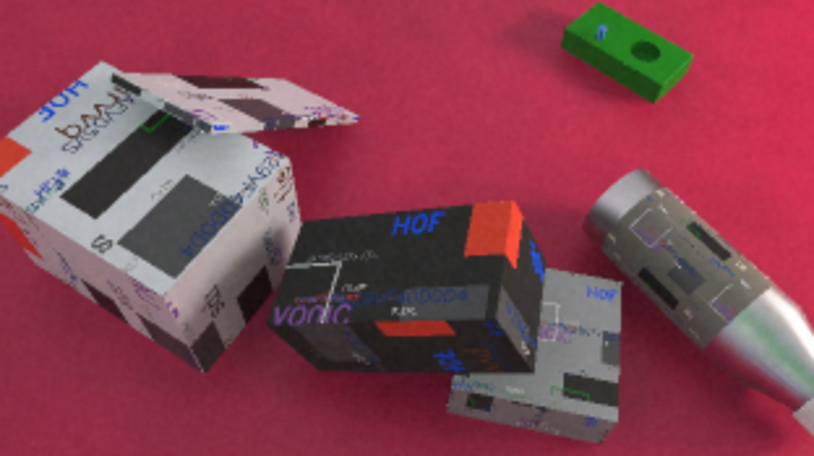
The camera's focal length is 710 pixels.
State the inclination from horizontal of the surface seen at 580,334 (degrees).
0

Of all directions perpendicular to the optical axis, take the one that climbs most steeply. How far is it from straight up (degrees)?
57

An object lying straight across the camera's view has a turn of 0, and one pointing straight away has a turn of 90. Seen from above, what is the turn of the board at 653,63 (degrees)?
44

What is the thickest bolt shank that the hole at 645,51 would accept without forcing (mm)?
20

